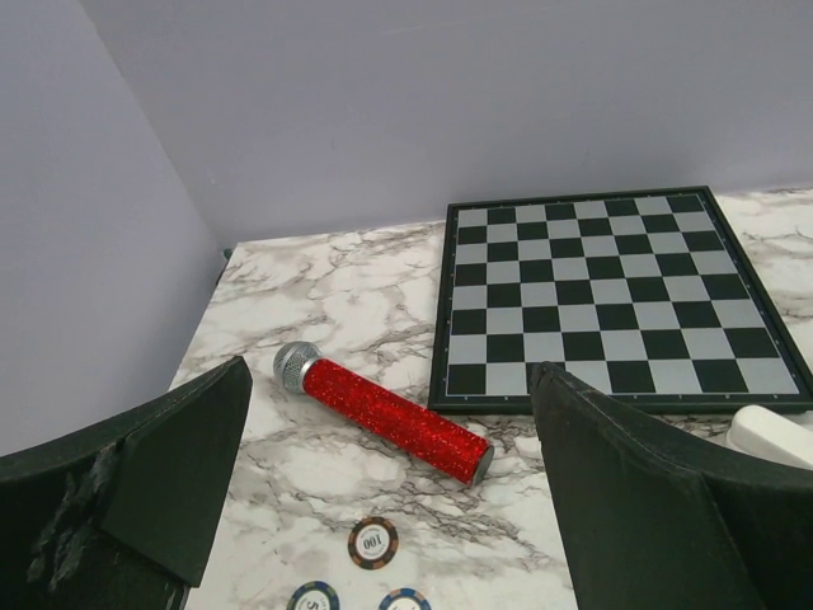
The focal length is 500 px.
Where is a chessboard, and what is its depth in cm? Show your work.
Location: (633, 291)
Endpoints: (438, 300), (770, 300)
Span in the image = 770 - 438 = 332 px
Real span: about 31.5 cm
Depth = focal length * real span / span in the image = 500 * 31.5 / 332 = 47.4 cm
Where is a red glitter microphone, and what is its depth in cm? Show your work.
Location: (416, 428)
Endpoints: (372, 430), (392, 393)
Span in the image = sqrt((392 - 372)^2 + (430 - 393)^2) = 42 px
Real span: about 3.6 cm
Depth = focal length * real span / span in the image = 500 * 3.6 / 42 = 42.9 cm
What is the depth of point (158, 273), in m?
0.596
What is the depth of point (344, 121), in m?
0.593
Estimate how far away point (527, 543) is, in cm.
36.8
